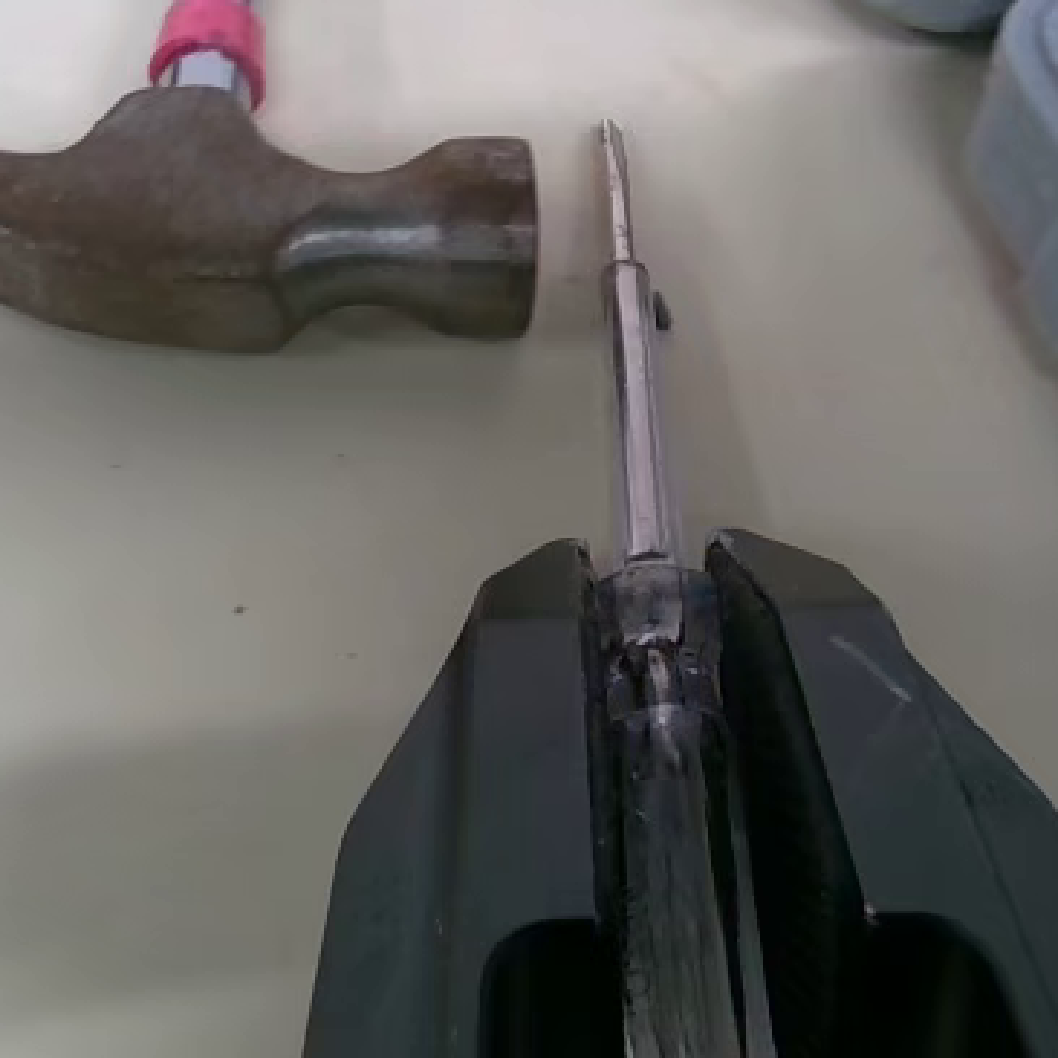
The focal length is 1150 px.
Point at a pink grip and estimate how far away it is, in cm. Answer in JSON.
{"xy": [206, 21], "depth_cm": 12.4}
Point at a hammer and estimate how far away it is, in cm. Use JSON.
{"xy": [174, 232], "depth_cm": 10.7}
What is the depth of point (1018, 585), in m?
0.104
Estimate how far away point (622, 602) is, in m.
0.094
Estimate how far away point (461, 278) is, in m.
0.111
